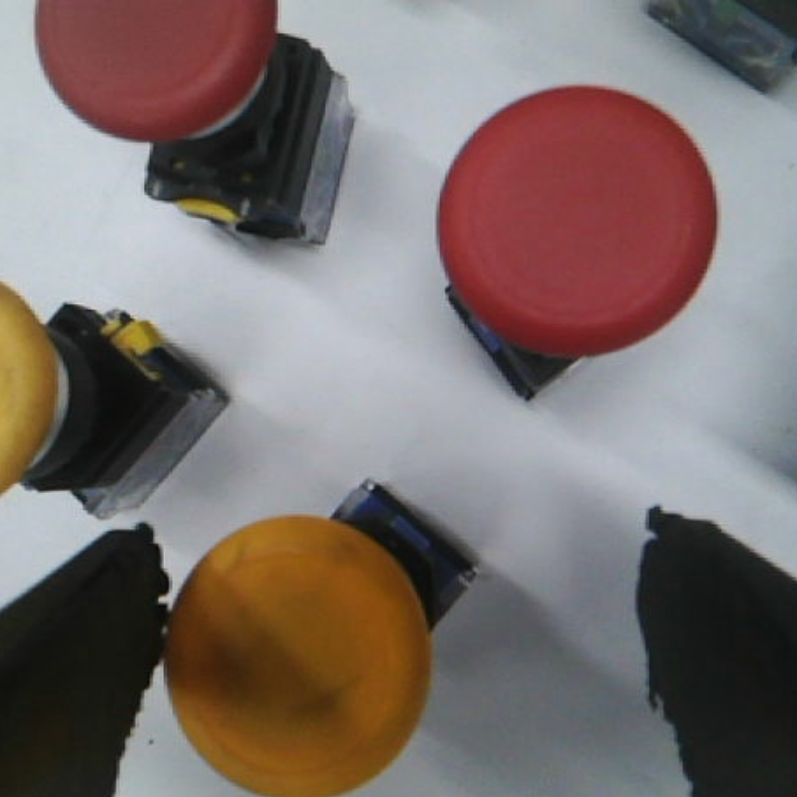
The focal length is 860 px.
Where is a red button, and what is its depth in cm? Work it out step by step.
Location: (579, 215)
Opposite edges: (480, 318), (674, 124)
Span in pixels = sqrt((674 - 480)**2 + (318 - 124)**2) = 274 px
True span ~ 3.7 cm
Distance from the camera = focal length * true span / span in pixels = 860 * 3.7 / 274 = 11.6 cm
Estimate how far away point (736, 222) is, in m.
0.188
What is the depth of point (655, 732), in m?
0.181
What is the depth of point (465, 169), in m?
0.123
